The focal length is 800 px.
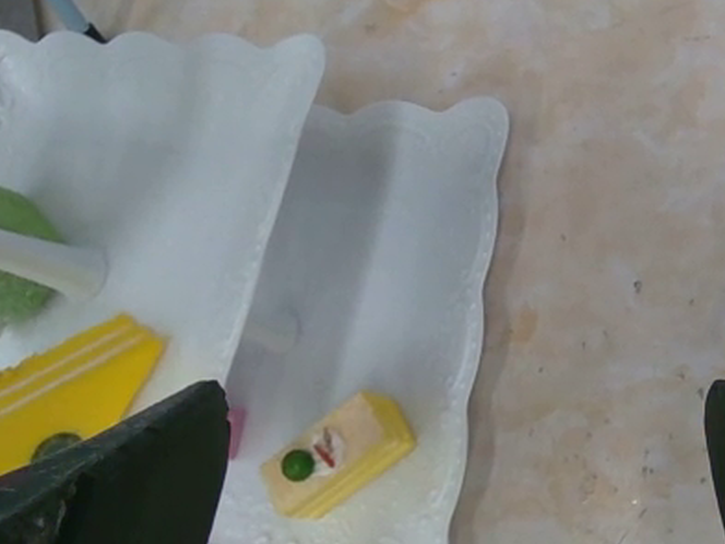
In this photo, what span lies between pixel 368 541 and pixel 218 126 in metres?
0.199

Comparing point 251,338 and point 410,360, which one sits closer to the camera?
point 410,360

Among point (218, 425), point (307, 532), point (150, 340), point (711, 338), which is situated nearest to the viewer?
point (218, 425)

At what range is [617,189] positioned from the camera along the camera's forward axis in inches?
14.66

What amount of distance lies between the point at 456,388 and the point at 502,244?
0.077m

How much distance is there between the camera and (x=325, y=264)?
0.433 meters

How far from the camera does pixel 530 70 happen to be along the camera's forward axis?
1.352 feet

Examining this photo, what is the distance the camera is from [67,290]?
328 millimetres

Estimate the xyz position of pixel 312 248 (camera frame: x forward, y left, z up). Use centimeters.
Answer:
(43.9, 2.5, 1.3)

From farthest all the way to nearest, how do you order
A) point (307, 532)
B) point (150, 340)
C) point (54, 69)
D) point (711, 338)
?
point (307, 532)
point (54, 69)
point (711, 338)
point (150, 340)

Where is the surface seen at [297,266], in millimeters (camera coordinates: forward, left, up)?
(442, 33, 3)

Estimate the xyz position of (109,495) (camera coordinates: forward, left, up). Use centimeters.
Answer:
(10.6, 3.1, -2.8)

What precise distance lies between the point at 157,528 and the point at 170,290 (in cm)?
19.1

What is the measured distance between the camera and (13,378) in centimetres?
28.9

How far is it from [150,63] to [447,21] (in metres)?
0.181

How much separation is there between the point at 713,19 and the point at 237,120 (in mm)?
237

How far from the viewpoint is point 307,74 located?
0.946ft

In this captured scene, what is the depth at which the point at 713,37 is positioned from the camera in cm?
36.9

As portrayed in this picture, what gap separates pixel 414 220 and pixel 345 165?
55 millimetres

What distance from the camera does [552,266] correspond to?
378 mm

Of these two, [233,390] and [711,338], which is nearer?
[711,338]

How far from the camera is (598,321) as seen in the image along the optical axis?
0.359m

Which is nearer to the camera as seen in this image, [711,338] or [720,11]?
[711,338]
